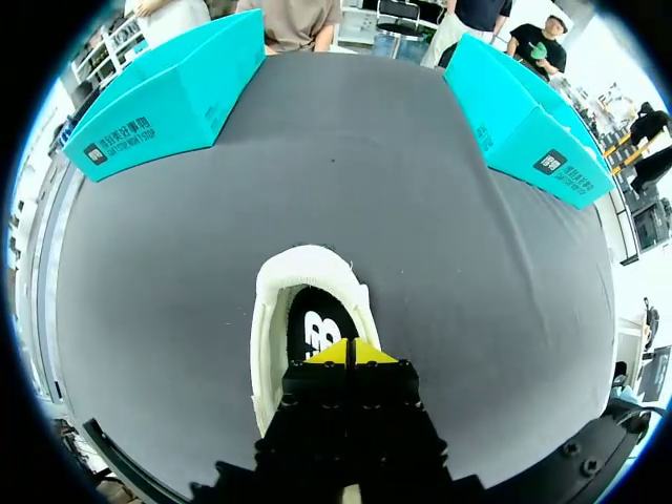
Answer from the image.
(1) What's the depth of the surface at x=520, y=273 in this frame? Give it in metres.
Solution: 0.235 metres
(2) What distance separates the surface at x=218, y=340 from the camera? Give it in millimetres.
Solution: 175 millimetres
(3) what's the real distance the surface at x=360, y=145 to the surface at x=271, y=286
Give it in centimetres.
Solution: 22.0 centimetres
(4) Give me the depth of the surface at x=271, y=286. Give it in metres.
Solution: 0.104 metres
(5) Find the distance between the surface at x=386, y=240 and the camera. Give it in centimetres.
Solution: 22.1 centimetres
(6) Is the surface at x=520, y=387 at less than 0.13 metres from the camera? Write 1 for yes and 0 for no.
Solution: 0
